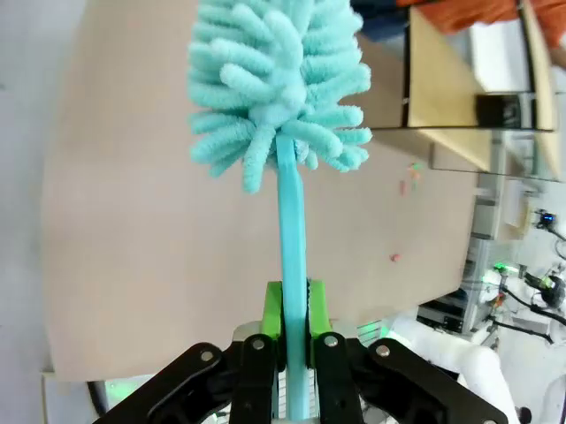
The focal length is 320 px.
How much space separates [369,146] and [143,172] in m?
0.424

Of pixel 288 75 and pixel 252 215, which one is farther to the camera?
pixel 252 215

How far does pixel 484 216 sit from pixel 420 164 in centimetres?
265.6

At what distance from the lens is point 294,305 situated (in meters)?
0.123

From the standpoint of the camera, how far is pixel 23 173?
90.5 cm

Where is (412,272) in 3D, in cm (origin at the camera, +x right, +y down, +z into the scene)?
(33.5, 14.5, 78.1)

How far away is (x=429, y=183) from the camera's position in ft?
2.545

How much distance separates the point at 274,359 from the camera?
0.100 m

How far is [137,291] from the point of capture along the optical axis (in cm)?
37.0

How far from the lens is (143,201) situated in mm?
363

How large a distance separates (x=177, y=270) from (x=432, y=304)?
236.5cm

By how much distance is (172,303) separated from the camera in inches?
15.79

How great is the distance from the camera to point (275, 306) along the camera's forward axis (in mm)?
128

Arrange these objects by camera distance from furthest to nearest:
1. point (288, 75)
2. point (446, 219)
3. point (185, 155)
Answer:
point (446, 219)
point (185, 155)
point (288, 75)

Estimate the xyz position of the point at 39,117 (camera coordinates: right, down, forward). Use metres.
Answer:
(-0.909, -0.369, 0.909)

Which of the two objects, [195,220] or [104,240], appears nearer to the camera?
[104,240]

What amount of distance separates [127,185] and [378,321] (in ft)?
2.934

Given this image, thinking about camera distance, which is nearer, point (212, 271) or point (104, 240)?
point (104, 240)

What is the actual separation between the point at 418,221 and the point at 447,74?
1.304ft

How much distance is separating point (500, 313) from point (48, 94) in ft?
10.552

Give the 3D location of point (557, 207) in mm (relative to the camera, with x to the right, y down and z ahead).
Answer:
(2850, -102, 2469)

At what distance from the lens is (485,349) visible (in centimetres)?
77.4

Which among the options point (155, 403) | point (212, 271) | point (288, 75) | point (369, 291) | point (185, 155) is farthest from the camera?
point (369, 291)
